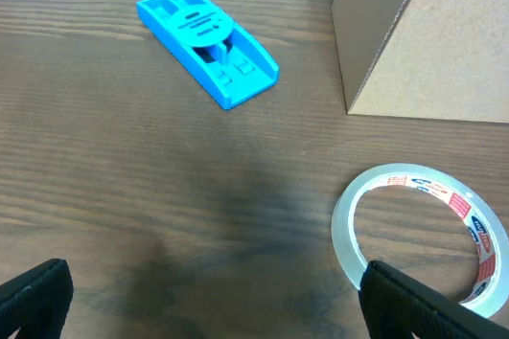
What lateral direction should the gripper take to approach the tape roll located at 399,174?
right
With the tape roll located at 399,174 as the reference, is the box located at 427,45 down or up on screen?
up
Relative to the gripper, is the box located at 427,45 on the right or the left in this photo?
right
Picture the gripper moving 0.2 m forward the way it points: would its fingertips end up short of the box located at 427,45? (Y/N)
N
